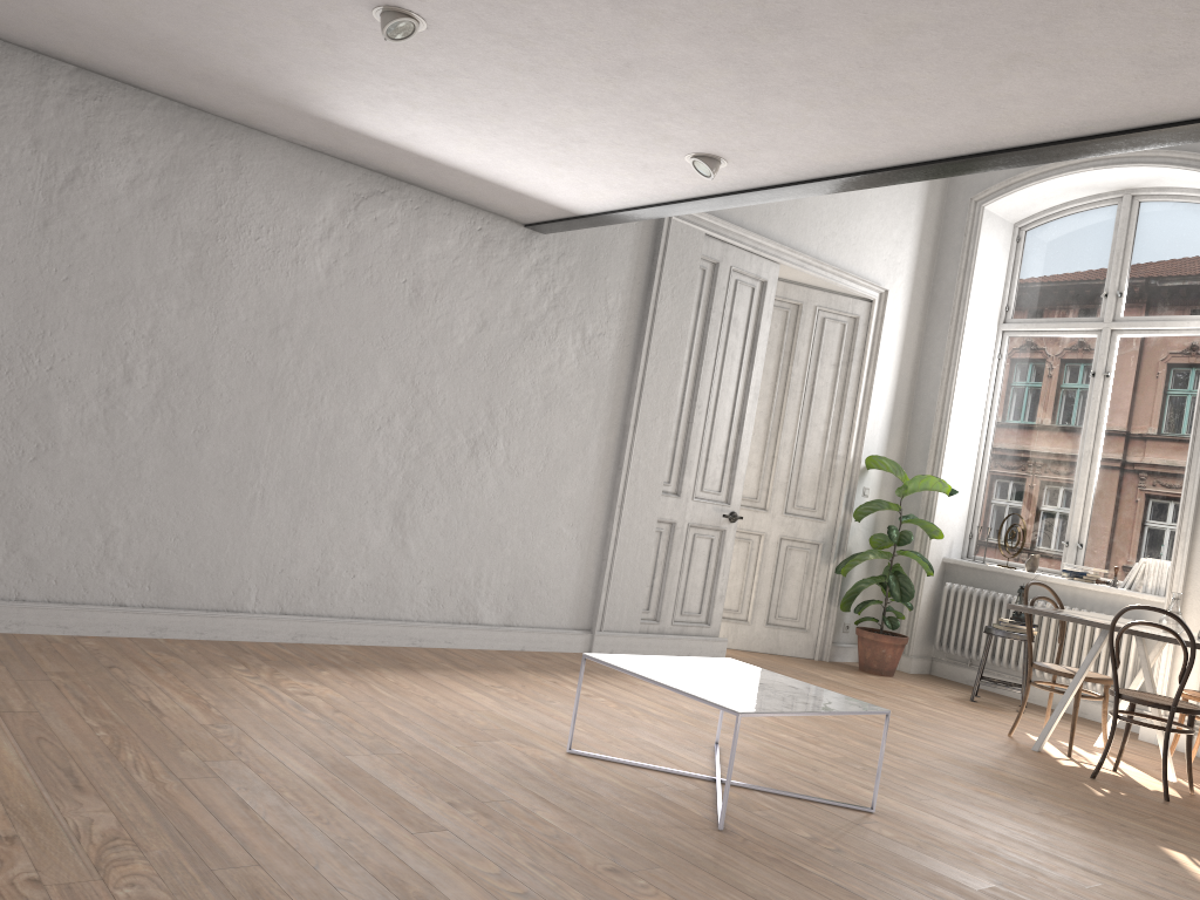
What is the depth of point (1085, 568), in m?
7.55
